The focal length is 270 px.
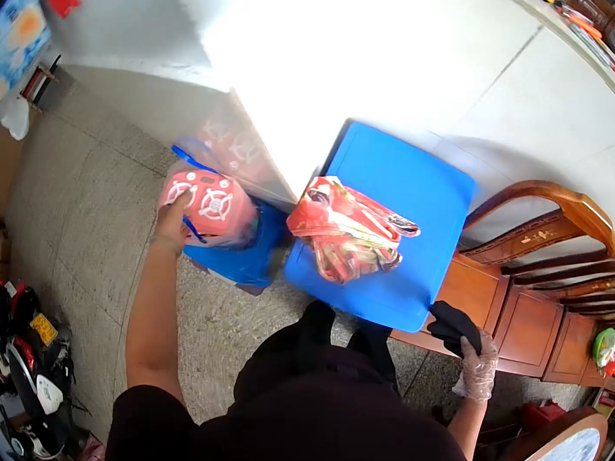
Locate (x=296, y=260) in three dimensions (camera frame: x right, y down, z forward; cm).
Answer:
(-2.7, 6.9, 62.2)

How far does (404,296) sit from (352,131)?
43.2cm

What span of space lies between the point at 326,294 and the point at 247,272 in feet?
1.06

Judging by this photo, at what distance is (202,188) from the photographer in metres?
0.58

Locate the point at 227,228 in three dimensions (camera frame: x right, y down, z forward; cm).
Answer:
(-17.8, -0.5, 57.2)

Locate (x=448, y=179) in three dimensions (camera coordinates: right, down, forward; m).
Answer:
(0.346, -0.129, 0.590)

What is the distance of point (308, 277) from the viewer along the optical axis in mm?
619

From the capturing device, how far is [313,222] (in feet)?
1.76

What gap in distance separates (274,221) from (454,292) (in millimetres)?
673

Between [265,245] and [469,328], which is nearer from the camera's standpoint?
[469,328]

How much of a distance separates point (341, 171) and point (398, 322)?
1.306ft

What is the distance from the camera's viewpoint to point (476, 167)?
21.06 inches

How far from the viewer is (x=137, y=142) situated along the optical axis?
4.810ft

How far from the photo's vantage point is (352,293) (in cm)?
61.1

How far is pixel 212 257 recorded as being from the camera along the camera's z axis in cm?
79.2

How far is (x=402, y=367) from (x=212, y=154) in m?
1.30

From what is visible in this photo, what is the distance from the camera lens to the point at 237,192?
0.57 meters

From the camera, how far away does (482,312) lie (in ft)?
2.68

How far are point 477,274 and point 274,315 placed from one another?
961 mm
